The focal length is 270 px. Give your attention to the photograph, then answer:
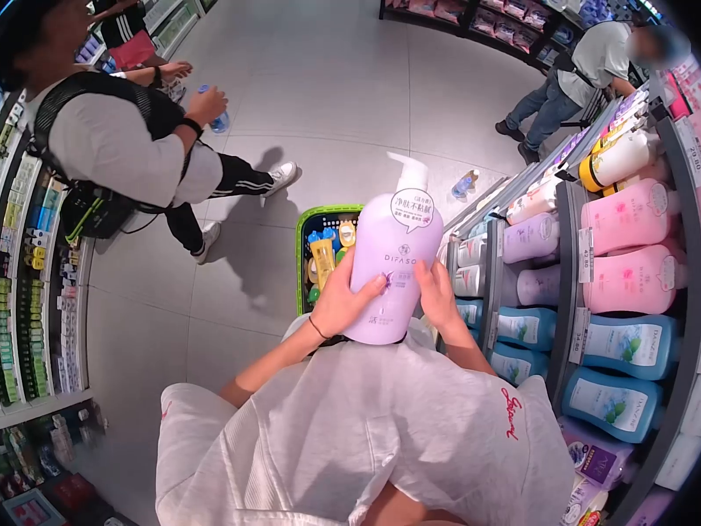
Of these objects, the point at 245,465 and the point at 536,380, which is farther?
the point at 536,380

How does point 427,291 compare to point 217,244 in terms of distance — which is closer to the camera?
point 427,291

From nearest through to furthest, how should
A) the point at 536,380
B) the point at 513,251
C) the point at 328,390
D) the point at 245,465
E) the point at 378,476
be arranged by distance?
1. the point at 378,476
2. the point at 245,465
3. the point at 328,390
4. the point at 536,380
5. the point at 513,251

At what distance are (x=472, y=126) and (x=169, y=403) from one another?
210.7cm

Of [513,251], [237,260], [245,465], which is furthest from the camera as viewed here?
[237,260]

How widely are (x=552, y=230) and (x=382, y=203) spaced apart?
1.497 feet

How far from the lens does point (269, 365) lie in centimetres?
35.2

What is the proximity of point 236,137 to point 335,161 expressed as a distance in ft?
2.315

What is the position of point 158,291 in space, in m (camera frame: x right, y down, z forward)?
(-1.193, 0.182, 1.370)

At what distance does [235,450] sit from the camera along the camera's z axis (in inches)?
7.11

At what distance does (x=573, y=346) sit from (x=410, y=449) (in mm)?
398

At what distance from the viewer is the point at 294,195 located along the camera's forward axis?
1.481 metres

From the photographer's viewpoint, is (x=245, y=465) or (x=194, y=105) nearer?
(x=245, y=465)

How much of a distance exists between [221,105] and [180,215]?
709mm

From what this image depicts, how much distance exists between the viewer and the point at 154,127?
1.405ft

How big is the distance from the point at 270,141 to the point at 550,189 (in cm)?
164.1

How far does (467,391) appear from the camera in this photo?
0.233 meters

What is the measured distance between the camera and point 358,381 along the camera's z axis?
0.960 feet

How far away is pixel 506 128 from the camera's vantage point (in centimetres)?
156.6

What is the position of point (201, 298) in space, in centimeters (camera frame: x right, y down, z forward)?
(-84.1, 20.3, 135.5)

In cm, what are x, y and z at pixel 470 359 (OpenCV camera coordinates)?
(17.8, 14.1, 35.1)

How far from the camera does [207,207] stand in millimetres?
1421

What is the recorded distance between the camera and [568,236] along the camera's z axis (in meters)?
0.390
